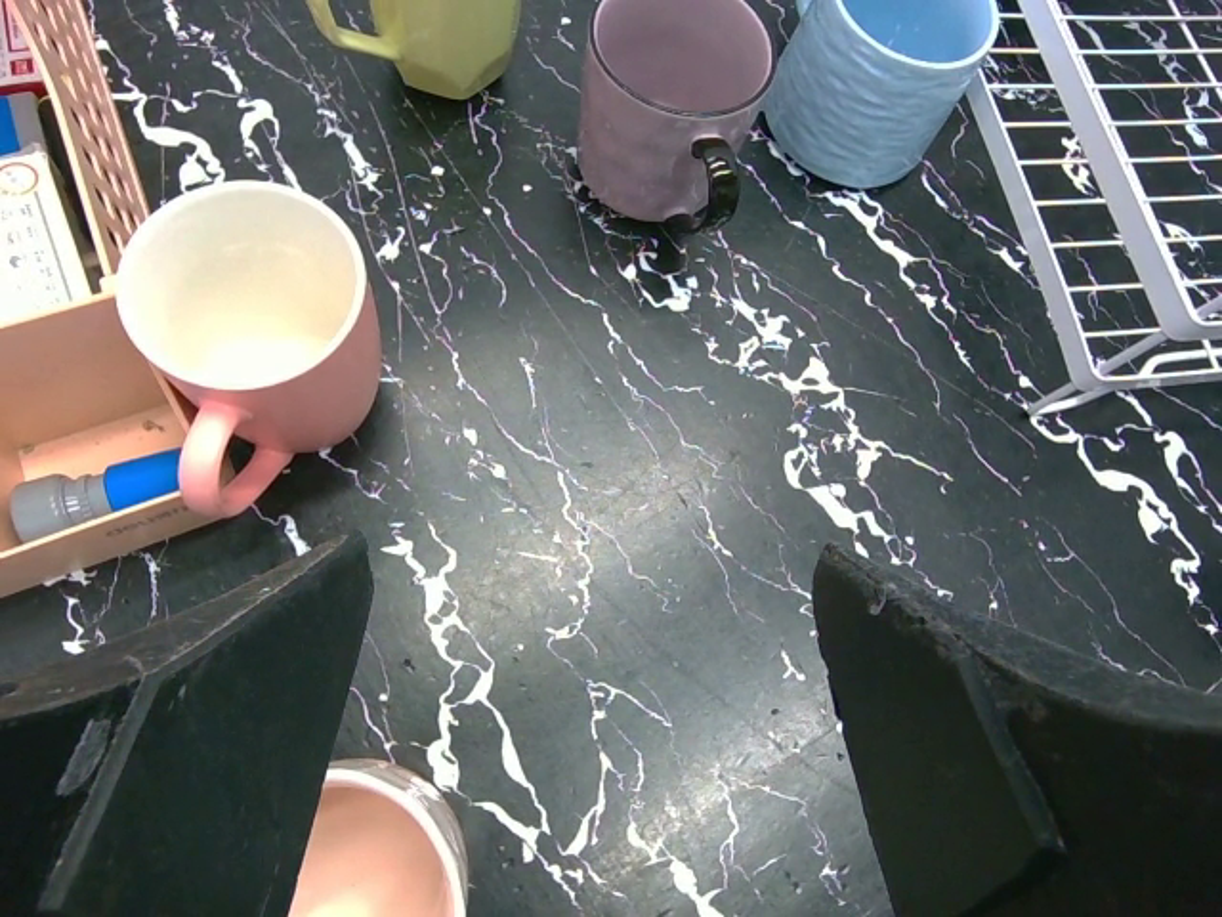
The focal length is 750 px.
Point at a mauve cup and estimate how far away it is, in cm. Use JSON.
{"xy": [676, 77], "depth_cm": 38.8}
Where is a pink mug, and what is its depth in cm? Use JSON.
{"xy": [243, 297], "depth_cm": 30.1}
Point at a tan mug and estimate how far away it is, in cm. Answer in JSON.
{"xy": [447, 46], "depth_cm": 37.3}
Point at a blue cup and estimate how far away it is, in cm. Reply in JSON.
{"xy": [871, 71], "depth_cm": 36.8}
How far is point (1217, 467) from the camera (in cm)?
41.3
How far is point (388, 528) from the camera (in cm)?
33.9
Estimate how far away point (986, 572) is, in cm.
37.3
